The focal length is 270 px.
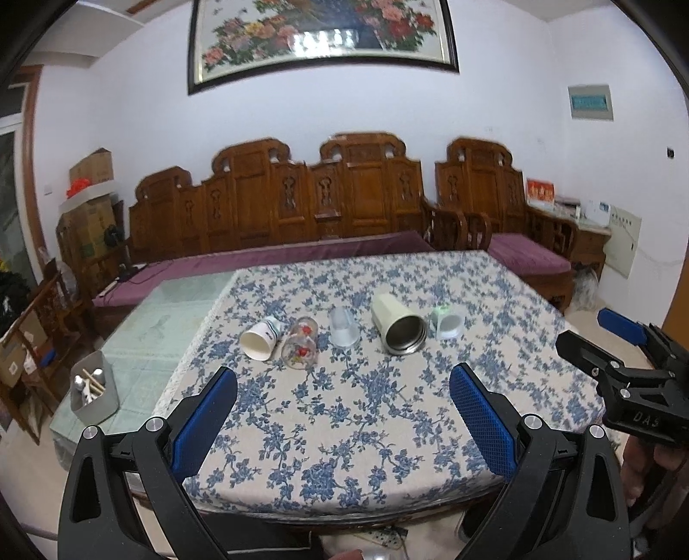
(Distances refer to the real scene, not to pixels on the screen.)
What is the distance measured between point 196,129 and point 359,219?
1.268 metres

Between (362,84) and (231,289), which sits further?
(362,84)

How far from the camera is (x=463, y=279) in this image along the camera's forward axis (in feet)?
2.550

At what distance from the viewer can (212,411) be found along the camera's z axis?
0.087 m

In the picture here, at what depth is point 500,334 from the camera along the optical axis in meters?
0.530

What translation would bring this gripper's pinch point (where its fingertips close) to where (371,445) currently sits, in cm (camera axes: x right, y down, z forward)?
(4.1, 18.9, 21.0)

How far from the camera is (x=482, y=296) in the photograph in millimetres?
682

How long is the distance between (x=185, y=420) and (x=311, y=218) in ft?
5.096

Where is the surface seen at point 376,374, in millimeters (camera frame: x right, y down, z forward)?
(59, 152, 470)

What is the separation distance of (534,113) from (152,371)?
8.406ft

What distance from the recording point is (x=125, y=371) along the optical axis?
1.559ft

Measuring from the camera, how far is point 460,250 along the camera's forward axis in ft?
3.471

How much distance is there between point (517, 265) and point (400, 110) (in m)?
1.140

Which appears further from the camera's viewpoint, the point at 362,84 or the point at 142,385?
the point at 362,84

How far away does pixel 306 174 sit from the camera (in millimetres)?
1470

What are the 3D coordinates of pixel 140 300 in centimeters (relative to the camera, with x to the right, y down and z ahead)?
(-103.2, 3.8, 105.2)

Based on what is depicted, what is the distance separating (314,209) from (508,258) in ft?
3.664

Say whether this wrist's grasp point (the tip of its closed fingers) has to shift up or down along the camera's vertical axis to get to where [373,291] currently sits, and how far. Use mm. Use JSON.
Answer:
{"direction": "up", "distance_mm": 38}

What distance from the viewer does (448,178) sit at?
1488 millimetres

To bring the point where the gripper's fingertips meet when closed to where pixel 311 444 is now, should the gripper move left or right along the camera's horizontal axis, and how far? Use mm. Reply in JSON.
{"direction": "left", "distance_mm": 48}

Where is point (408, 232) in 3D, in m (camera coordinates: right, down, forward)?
(0.396, -0.367, 1.557)

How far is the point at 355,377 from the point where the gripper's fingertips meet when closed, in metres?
0.353

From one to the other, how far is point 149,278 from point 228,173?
812 mm

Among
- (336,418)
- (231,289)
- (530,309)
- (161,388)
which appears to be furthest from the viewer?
(231,289)

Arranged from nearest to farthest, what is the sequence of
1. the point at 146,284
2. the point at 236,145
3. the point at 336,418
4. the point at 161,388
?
the point at 336,418 < the point at 161,388 < the point at 146,284 < the point at 236,145

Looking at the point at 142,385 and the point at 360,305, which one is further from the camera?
the point at 360,305

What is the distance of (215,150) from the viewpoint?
139.4 centimetres
